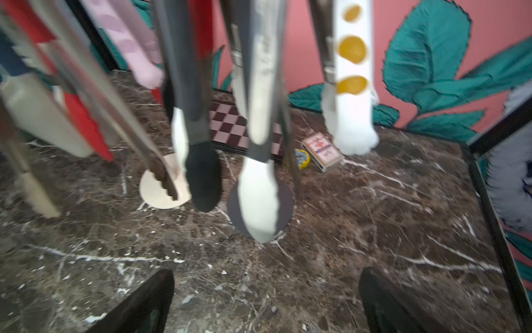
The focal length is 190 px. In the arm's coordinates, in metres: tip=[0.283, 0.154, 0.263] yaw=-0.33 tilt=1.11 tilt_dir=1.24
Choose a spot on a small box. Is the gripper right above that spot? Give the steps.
Small box: pixel (322, 151)
Where the gripper would land: (263, 307)
Error right in the picture ≈ 0.142 m
Error up in the picture ≈ 0.291 m
Picture right, in the arm's axes = (cos(yaw), sin(yaw)) = (cos(-0.33), sin(-0.33)) = (0.946, -0.324)
Picture up, in the arm's axes = (-sin(yaw), cos(yaw)) = (0.324, 0.946)
Move = error right × picture right + error up × picture up = 0.142 × (0.946, -0.324) + 0.291 × (0.324, 0.946) = (0.229, 0.229) m
Goal = tip + move = (0.283, 0.154) + (0.229, 0.229) = (0.512, 0.383) m
Length of the move = √(0.229² + 0.229²) = 0.324 m
Lined up (within 0.02 m)? 0.324 ≥ 0.02, so no
